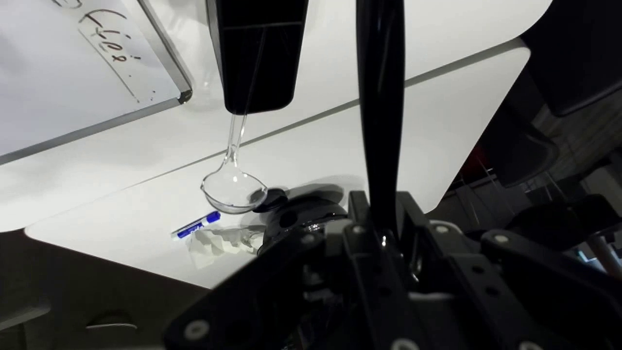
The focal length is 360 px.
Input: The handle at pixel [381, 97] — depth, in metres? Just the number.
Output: 0.120
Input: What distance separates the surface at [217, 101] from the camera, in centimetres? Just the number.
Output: 44.2
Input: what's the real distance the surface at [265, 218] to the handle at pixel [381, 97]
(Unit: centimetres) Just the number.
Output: 73.8
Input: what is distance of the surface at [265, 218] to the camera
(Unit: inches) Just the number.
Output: 32.8
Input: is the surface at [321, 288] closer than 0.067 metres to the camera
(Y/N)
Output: N.
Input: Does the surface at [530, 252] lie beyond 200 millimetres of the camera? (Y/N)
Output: N.
